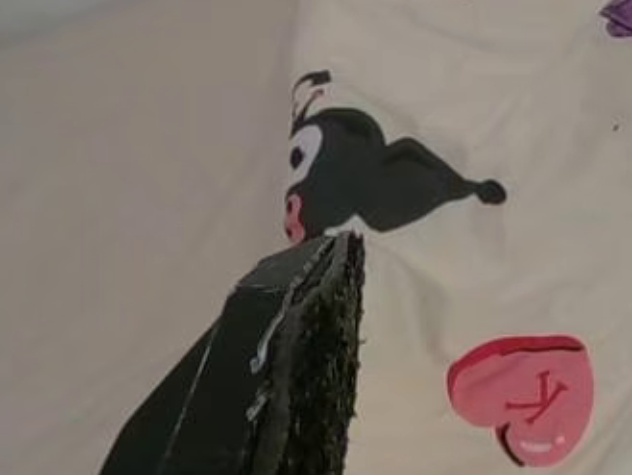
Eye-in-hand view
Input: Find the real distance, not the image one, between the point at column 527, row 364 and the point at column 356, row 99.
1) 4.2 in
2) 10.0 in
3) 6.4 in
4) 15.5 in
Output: 2
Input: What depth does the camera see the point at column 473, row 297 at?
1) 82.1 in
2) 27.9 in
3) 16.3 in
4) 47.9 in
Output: 3
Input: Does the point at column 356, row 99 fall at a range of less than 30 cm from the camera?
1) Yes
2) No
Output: 2
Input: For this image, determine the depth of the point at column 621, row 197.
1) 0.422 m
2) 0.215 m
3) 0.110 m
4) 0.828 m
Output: 1
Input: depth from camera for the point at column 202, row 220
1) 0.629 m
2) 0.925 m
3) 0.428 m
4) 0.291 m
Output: 1
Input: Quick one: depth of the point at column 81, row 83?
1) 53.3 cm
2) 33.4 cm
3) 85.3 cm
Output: 3
